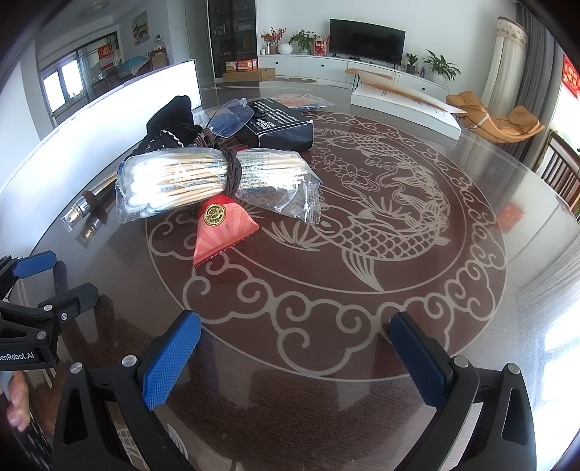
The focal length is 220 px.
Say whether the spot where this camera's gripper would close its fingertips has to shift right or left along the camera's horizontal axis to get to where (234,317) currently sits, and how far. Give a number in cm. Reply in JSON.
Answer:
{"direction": "left", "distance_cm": 3.4}

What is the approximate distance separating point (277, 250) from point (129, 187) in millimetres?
98

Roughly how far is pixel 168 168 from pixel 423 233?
0.178 metres

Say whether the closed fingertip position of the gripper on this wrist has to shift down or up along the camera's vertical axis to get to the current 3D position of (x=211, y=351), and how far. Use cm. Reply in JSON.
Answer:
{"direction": "down", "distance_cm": 1.8}

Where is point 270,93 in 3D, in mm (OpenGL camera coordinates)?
(-47, 308, -362)

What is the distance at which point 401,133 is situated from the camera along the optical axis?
0.852 ft

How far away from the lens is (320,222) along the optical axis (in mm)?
156

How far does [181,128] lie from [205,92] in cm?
41.1

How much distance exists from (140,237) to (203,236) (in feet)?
0.247

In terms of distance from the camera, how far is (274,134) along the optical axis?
179mm

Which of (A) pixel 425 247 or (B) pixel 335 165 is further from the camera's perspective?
(B) pixel 335 165

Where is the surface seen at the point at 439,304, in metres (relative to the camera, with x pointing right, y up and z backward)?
(0.093, -0.036, -0.117)

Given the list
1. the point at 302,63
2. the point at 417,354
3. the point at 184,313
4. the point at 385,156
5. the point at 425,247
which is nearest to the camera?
the point at 417,354

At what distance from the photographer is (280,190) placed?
140 mm

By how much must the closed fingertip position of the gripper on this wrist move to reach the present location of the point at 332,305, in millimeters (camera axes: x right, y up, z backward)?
(20, 5, 10)

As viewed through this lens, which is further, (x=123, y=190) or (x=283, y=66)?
(x=283, y=66)

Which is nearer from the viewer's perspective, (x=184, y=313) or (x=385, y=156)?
(x=184, y=313)

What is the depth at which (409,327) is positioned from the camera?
0.295ft

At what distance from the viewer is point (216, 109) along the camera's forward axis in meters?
0.268

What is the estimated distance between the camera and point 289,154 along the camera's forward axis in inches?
5.71

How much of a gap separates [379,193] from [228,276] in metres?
0.137

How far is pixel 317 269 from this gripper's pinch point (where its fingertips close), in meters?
0.027

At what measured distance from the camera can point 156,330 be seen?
10.7 cm

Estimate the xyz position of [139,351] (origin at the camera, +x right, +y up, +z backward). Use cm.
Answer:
(-9.2, -6.1, -9.8)

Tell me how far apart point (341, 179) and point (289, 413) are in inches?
6.98

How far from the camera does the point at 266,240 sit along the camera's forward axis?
147 mm

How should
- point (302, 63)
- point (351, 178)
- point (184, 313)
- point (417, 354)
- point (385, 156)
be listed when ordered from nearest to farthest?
1. point (417, 354)
2. point (184, 313)
3. point (351, 178)
4. point (385, 156)
5. point (302, 63)
